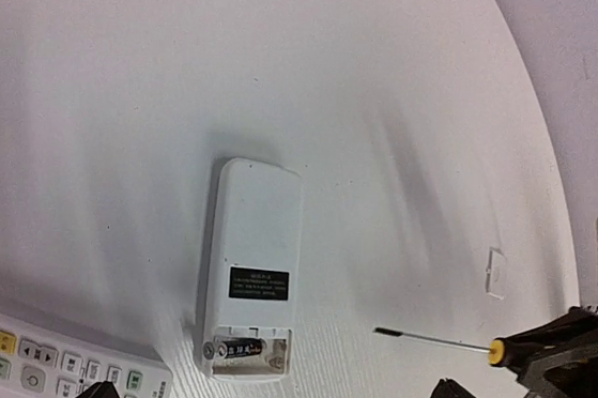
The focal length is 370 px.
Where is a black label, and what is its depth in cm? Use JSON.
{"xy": [249, 284], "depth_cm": 20.5}
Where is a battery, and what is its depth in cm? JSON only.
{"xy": [238, 348], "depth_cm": 19.5}
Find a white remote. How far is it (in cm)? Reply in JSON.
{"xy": [26, 358], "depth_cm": 14.1}
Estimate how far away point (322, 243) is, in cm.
25.3
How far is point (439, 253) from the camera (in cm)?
31.1
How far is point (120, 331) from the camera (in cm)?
18.5
